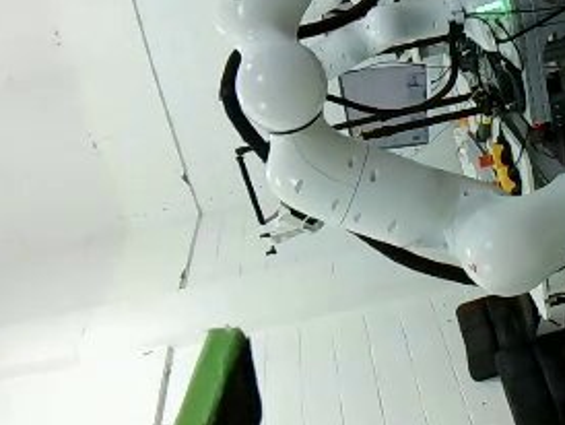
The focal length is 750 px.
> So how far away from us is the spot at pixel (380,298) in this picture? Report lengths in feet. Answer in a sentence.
The spot at pixel (380,298) is at a depth of 13.1 ft.
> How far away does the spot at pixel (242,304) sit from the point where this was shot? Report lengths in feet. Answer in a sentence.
In camera coordinates, the spot at pixel (242,304) has a depth of 13.9 ft.
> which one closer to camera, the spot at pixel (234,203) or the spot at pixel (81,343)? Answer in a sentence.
In the depth comparison of the spot at pixel (234,203) and the spot at pixel (81,343), the closer one is the spot at pixel (81,343).
